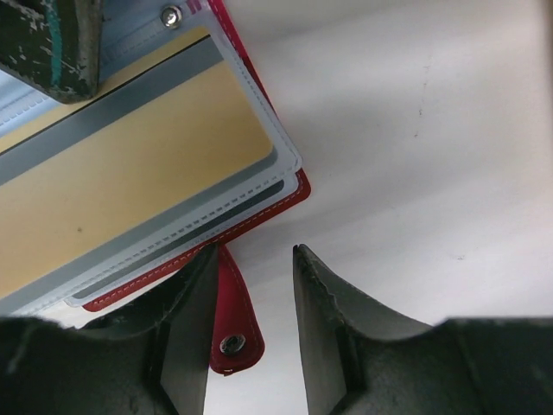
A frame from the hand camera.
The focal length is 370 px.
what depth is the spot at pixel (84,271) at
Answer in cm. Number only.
10.5
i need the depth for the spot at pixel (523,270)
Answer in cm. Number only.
19.3
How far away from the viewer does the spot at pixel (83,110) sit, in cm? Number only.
11.0
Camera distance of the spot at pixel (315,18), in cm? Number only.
12.7
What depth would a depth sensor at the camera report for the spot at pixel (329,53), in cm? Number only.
13.3
